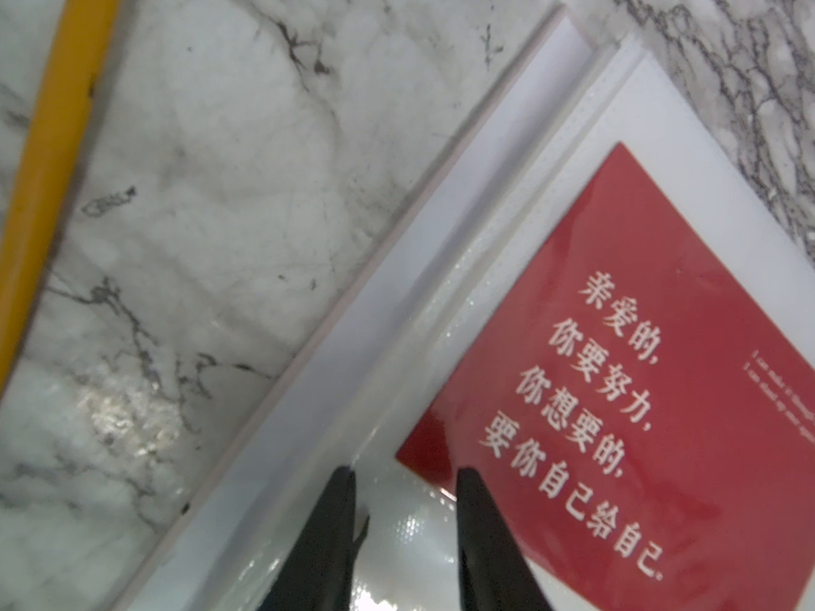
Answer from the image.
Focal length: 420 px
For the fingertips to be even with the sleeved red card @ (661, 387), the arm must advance 2.3 cm.
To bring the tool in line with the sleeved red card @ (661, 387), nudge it right.
